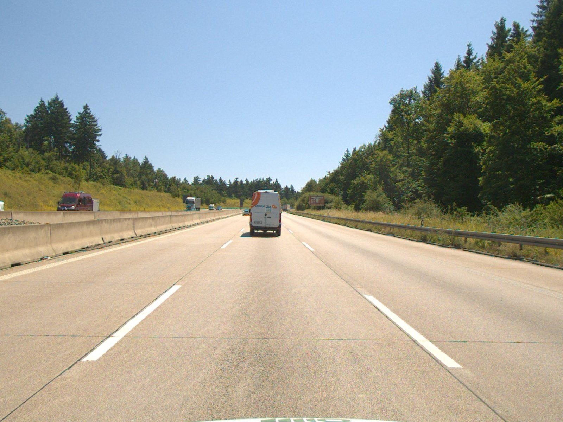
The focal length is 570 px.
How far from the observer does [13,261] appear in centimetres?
1477

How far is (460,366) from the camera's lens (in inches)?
231

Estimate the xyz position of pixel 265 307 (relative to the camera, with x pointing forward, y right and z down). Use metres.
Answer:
(9.05, -0.26, 1.47)

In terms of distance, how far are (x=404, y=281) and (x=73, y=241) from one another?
486 inches

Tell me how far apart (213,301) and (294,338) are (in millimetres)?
3045

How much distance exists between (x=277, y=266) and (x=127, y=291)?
6.18 metres

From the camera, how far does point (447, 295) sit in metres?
10.9

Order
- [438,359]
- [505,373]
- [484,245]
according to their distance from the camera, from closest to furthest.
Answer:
[505,373] → [438,359] → [484,245]

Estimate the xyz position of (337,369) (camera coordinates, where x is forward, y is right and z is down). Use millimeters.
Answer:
(5556, 543, 1476)

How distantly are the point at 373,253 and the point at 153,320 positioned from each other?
1521 cm

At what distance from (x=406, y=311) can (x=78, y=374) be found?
17.7 ft

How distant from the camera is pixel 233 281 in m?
12.5

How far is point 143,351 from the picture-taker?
241 inches

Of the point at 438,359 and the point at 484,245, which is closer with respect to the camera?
the point at 438,359

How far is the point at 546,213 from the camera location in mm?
29535

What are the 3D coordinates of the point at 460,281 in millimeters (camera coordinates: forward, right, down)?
(13164, 4133, 1560)

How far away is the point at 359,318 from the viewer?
8.37m

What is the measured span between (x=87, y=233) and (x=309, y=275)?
1141 cm

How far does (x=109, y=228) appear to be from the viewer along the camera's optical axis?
994 inches

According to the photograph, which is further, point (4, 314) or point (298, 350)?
point (4, 314)

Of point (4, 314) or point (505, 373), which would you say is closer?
point (505, 373)

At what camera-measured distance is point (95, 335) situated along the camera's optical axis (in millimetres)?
6897

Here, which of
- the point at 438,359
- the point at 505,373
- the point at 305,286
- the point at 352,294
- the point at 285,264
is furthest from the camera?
the point at 285,264
